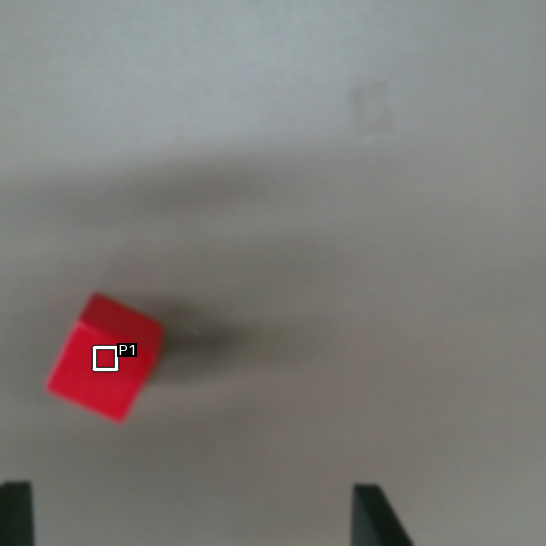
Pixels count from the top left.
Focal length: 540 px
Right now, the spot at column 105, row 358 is 156 mm from the gripper tips.
